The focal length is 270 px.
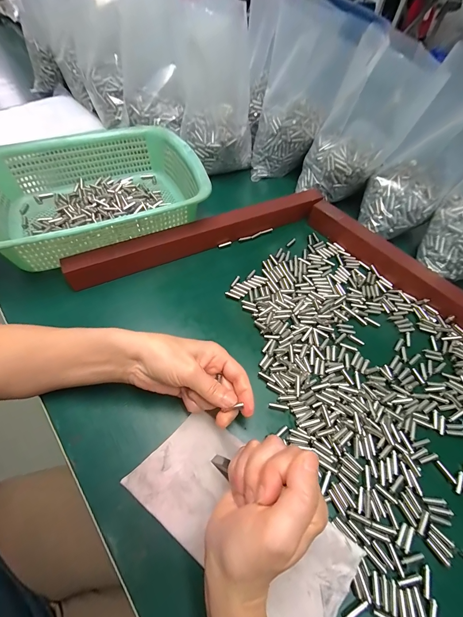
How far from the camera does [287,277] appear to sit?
385 millimetres

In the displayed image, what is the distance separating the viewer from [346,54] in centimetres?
37.9

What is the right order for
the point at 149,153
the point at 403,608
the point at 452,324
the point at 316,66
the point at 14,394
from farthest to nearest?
the point at 149,153 → the point at 316,66 → the point at 452,324 → the point at 14,394 → the point at 403,608

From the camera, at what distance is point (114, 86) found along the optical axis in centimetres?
53.0

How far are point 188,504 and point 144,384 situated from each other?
0.363ft

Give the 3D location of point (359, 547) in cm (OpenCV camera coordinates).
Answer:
(10.3, 19.2, 21.6)

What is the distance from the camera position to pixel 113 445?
0.844 ft

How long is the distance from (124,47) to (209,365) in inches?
20.89

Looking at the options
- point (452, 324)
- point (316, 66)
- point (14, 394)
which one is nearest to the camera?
point (14, 394)

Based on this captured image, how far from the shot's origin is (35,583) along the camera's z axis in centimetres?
30.2

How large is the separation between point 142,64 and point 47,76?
1.180 ft

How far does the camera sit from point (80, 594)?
0.310 m

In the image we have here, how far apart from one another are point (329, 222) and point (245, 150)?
8.50 inches

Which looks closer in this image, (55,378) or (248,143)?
(55,378)

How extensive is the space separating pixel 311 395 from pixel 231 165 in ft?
1.408

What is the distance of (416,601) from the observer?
0.677ft

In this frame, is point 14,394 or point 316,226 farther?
point 316,226

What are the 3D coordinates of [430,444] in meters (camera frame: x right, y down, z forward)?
(0.201, 0.137, 0.271)

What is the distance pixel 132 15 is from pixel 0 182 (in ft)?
1.048

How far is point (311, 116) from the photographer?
0.467 metres

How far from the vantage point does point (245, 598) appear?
0.153 metres

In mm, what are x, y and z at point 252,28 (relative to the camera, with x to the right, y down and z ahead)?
(37, -477, 457)

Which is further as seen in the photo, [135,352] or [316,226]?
[316,226]
